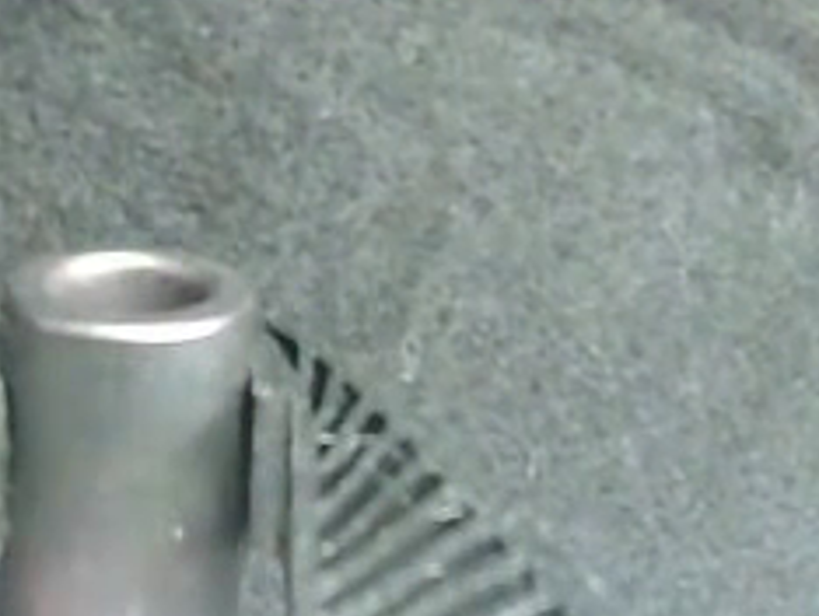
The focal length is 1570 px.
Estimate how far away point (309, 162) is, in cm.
14.0
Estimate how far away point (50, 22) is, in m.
0.136
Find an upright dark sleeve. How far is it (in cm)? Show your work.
Position in the image: (120, 540)
Edges: (8, 514), (246, 514)
Span in the image = 246 - 8 = 238 px
True span ≈ 1.8 cm
Depth = focal length * true span / span in the image = 1570 * 1.8 / 238 = 11.9 cm
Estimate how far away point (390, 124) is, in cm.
14.1
